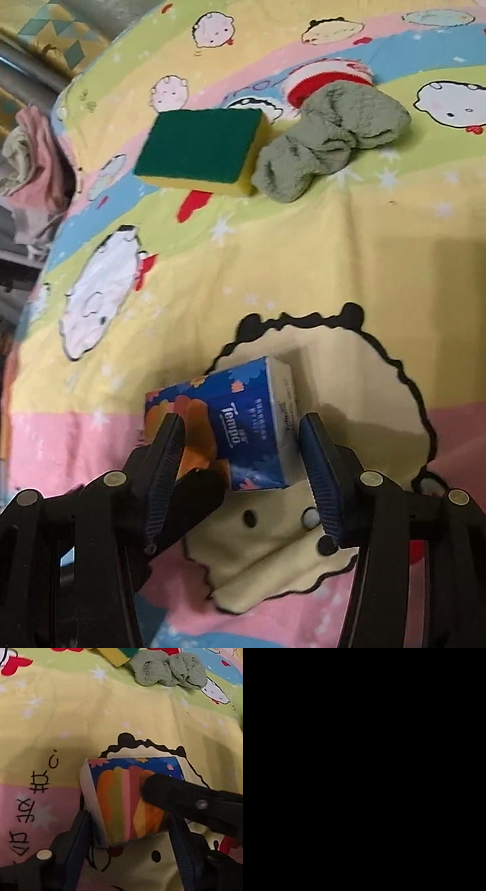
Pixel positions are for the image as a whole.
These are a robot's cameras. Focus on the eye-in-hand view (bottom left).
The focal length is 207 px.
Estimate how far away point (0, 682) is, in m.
0.143
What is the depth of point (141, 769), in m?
0.126
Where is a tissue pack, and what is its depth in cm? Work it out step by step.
Pixel: (130, 796)
Edges: (130, 757), (140, 838)
Apparent span = √((140 - 130)² + (838 - 757)²) = 82 px
Actual span ≈ 4.9 cm
Distance = focal length × actual span / apparent span = 207 × 4.9 / 82 = 12.4 cm
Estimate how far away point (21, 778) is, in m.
0.120
